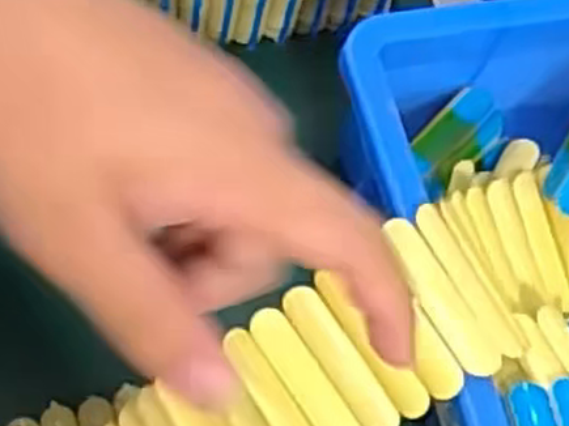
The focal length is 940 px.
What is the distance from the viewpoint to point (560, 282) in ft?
1.43

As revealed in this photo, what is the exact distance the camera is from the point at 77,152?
240 mm

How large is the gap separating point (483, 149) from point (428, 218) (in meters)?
0.09

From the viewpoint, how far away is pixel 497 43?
0.42 meters

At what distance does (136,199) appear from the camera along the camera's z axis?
24.3cm

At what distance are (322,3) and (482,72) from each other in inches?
3.27

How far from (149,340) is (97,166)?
0.154 feet

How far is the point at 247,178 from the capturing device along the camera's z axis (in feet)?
0.81

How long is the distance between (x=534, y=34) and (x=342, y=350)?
16.1 centimetres

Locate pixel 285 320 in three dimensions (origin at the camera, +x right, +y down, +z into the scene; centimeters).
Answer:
(0.0, 4.2, 36.9)

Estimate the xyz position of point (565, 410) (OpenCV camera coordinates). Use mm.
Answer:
(103, 74, 374)

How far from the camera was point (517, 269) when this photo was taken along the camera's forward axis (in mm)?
428

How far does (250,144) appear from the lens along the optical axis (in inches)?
9.95

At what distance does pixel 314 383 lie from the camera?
0.37 meters

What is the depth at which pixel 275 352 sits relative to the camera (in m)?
0.37

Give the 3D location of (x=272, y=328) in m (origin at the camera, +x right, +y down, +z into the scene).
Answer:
(-0.005, 0.045, 0.369)
